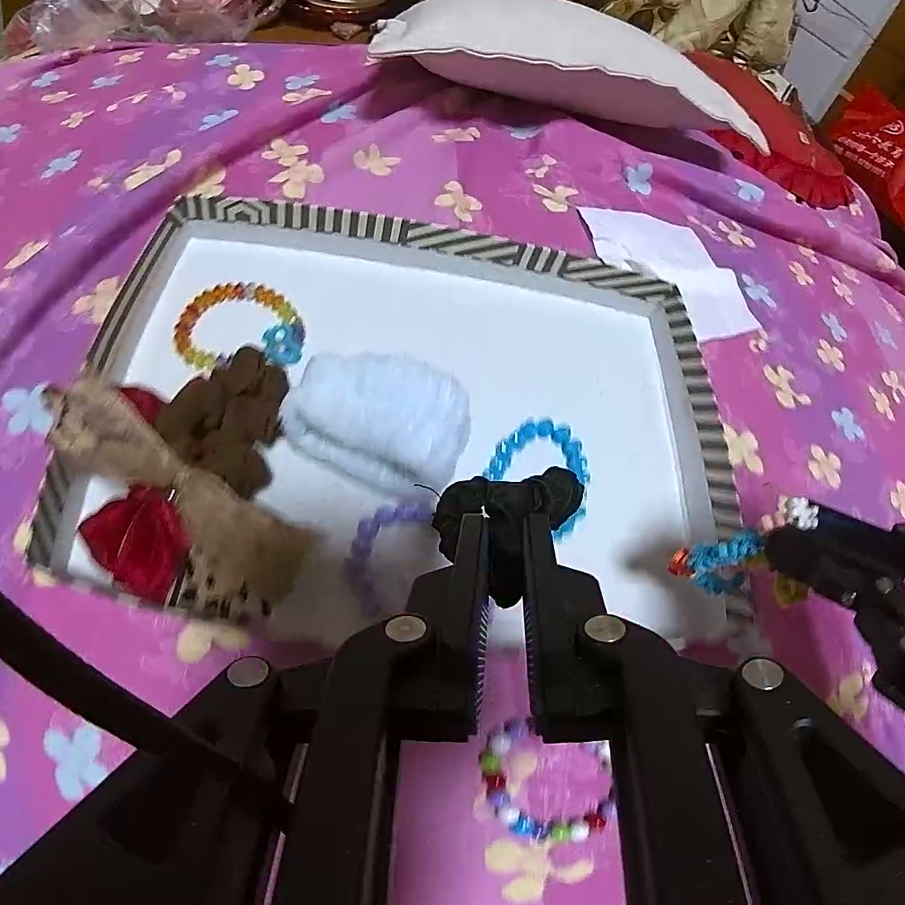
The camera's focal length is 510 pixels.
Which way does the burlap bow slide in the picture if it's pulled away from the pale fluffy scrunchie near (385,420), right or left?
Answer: left
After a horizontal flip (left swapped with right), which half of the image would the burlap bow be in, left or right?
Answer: right
